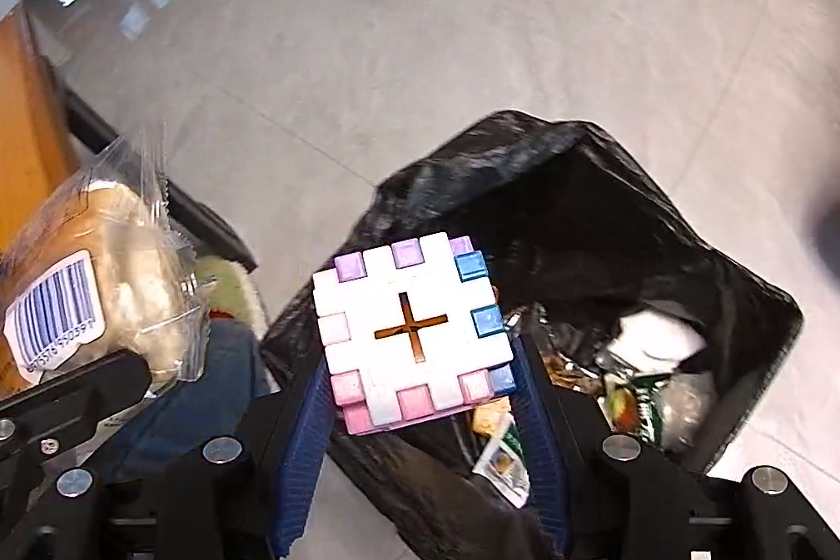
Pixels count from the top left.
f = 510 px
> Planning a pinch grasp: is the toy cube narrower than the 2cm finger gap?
no
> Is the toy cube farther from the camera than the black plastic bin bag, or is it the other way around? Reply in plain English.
The black plastic bin bag is more distant.
